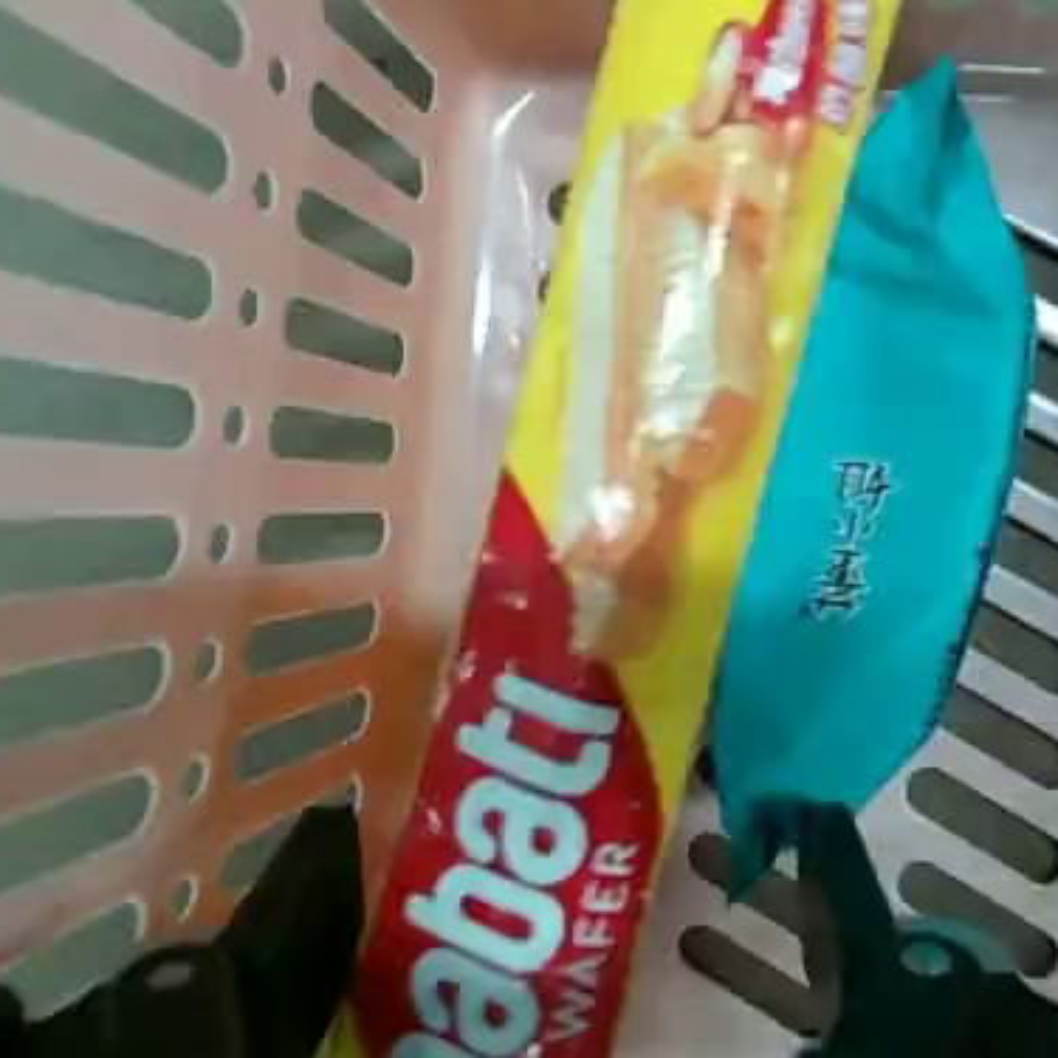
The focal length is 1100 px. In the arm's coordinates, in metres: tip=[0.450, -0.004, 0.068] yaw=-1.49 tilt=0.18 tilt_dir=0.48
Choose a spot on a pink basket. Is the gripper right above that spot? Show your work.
Pink basket: pixel (108, 339)
Spot straight below the gripper: (584, 838)
Offset right in the picture ≈ -0.048 m
Offset up in the picture ≈ 0.066 m
Picture right, in the arm's axes = (cos(yaw), sin(yaw)) = (cos(-1.49), sin(-1.49)) = (0.081, -0.997)
Picture up, in the arm's axes = (-sin(yaw), cos(yaw)) = (0.997, 0.081)
Move = offset right * picture right + offset up * picture up = -0.048 * (0.081, -0.997) + 0.066 * (0.997, 0.081) = (0.062, 0.053) m
New position = tip + move = (0.450, -0.004) + (0.062, 0.053) = (0.512, 0.049) m
Distance to move = sqrt(0.062^2 + 0.053^2) = 0.082 m
Lined up (within 0.02 m)? 0.082 >= 0.02, so no
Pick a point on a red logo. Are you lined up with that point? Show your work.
Red logo: pixel (557, 763)
Spot straight below the gripper: (584, 838)
Offset right in the picture ≈ 0.003 m
Offset up in the picture ≈ 0.020 m
Picture right, in the arm's axes = (cos(yaw), sin(yaw)) = (cos(-1.49), sin(-1.49)) = (0.081, -0.997)
Picture up, in the arm's axes = (-sin(yaw), cos(yaw)) = (0.997, 0.081)
Move = offset right * picture right + offset up * picture up = 0.003 * (0.081, -0.997) + 0.020 * (0.997, 0.081) = (0.020, -0.001) m
New position = tip + move = (0.450, -0.004) + (0.020, -0.001) = (0.470, -0.005) m
Distance to move = sqrt(0.020^2 + (-0.001)^2) = 0.02002 m
Lined up (within 0.02 m)? 0.02002 >= 0.02, so no
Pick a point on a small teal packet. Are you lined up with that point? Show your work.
Small teal packet: pixel (881, 455)
Spot straight below the gripper: (584, 838)
Offset right in the picture ≈ 0.045 m
Offset up in the picture ≈ 0.055 m
Picture right, in the arm's axes = (cos(yaw), sin(yaw)) = (cos(-1.49), sin(-1.49)) = (0.081, -0.997)
Picture up, in the arm's axes = (-sin(yaw), cos(yaw)) = (0.997, 0.081)
Move = offset right * picture right + offset up * picture up = 0.045 * (0.081, -0.997) + 0.055 * (0.997, 0.081) = (0.058, -0.040) m
New position = tip + move = (0.450, -0.004) + (0.058, -0.040) = (0.508, -0.044) m
Distance to move = sqrt(0.058^2 + (-0.040)^2) = 0.070 m
Lined up (within 0.02 m)? 0.070 >= 0.02, so no
